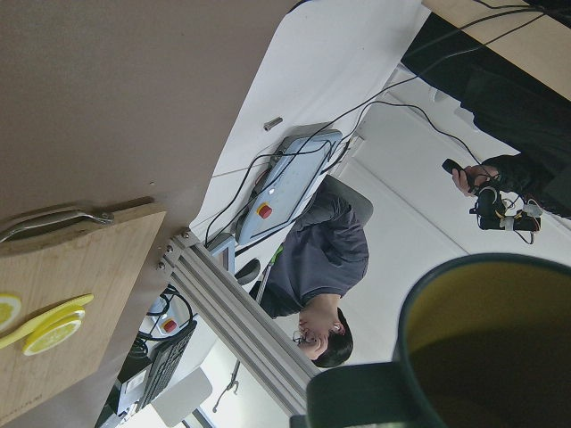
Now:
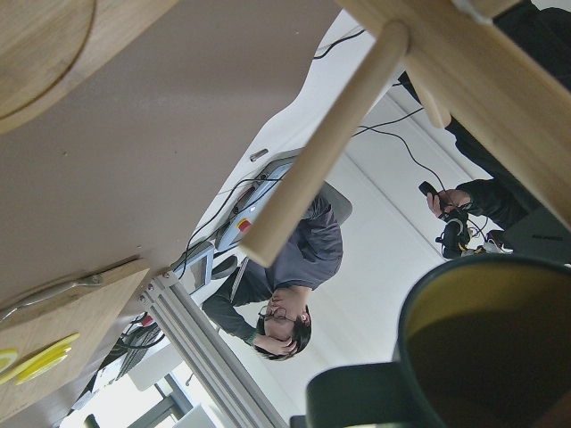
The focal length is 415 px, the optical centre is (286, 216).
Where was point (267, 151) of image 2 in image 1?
[281, 120]
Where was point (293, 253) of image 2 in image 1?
[317, 258]
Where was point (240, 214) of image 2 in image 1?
[259, 197]
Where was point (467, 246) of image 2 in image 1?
[504, 214]
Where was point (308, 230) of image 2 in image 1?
[330, 232]
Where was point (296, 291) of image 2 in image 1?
[325, 301]
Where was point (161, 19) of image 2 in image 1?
out of view
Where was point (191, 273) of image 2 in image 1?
hidden
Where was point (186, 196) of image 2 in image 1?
[200, 117]
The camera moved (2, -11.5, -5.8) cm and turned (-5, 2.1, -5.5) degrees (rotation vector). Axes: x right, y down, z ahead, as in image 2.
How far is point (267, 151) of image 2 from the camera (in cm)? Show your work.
Match in image 1: (281, 120)
Lens distortion: small
Without the rotation = (281, 120) rotated by (5, -2.1, 5.5) degrees = (277, 80)
Parallax in y = 80 - 151 = -71 px
Pixels from centre = 80 - 216 = -136 px
Depth = (focal length * move down - pixels from centre * move ahead) / parallax = (415 * (-11.5) - (-136) * (-5.8)) / (-71) = (-4772.5 - 788.8) / (-71) = -5561.3 / (-71) = 78.3 cm
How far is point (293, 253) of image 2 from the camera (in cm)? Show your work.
Match in image 1: (317, 258)
Lens distortion: small
Without the rotation = (317, 258) rotated by (5, -2.1, 5.5) degrees = (299, 224)
Parallax in y = 224 - 253 = -29 px
Pixels from centre = 224 - 216 = 8 px
Depth = (focal length * move down - pixels from centre * move ahead) / parallax = (415 * (-11.5) - 8 * (-5.8)) / (-29) = (-4772.5 - (-46.4)) / (-29) = -4726.1 / (-29) = 163.0 cm
